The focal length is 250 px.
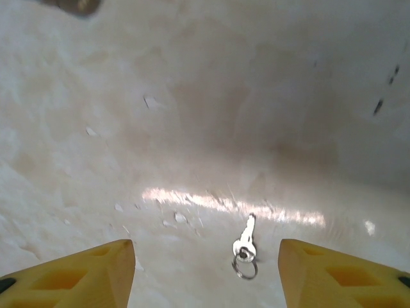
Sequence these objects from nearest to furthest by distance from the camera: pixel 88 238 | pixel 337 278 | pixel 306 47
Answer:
pixel 337 278 → pixel 306 47 → pixel 88 238

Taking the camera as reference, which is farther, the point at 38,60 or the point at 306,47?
the point at 38,60

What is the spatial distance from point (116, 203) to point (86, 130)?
2.11 inches

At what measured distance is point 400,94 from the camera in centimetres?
10.6

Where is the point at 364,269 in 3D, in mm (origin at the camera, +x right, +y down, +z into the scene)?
(44, 31, 69)

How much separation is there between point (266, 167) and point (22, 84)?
179mm

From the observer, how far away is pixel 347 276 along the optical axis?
0.072 meters

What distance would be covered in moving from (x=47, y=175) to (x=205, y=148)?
13.3cm

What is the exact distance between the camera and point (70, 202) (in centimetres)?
19.0

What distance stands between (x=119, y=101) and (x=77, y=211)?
0.310ft

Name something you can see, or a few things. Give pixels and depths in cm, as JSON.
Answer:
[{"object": "key", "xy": [245, 242], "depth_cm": 14.8}]

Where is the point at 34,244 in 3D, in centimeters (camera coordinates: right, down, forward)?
(-14.9, 7.6, 21.8)

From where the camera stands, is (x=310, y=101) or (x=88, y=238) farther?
(x=88, y=238)

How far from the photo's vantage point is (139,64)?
0.474ft

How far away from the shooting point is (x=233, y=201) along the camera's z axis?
144 millimetres

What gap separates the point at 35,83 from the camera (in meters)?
0.175

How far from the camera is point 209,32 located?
5.00 inches

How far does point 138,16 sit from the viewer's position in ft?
0.452
